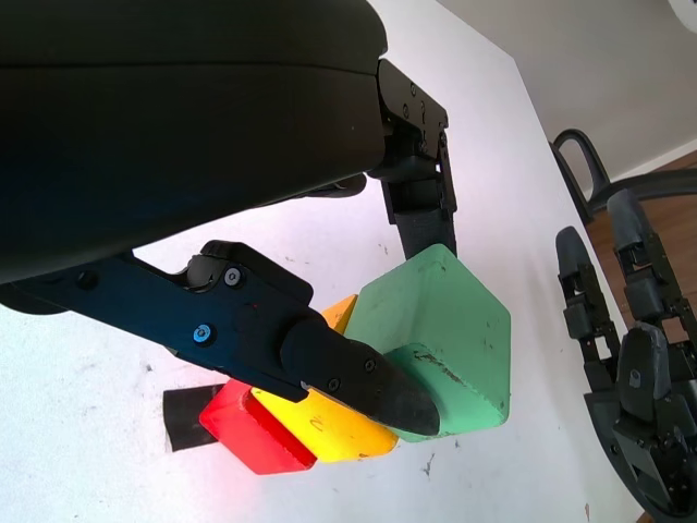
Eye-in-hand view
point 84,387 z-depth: 20.2 centimeters.
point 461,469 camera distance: 35.4 centimeters.
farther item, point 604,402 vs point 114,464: Point 604,402.
